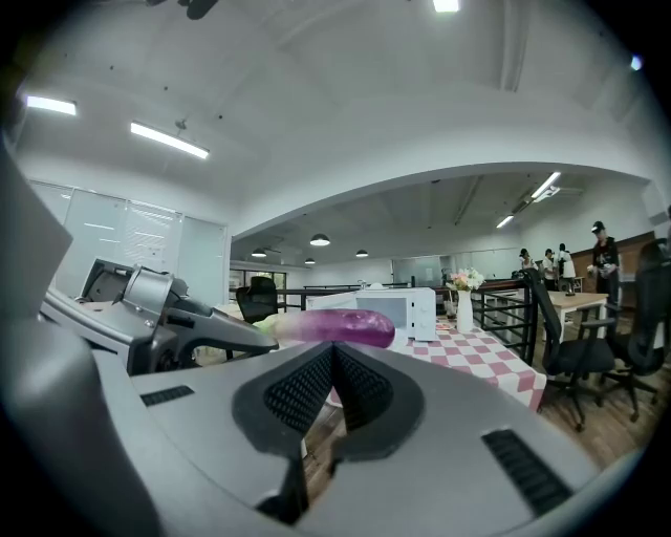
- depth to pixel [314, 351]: 0.1 meters
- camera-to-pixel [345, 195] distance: 1.9 meters
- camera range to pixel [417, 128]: 1.4 meters
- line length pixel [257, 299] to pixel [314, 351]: 1.6 meters
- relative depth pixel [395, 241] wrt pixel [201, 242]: 2.1 meters
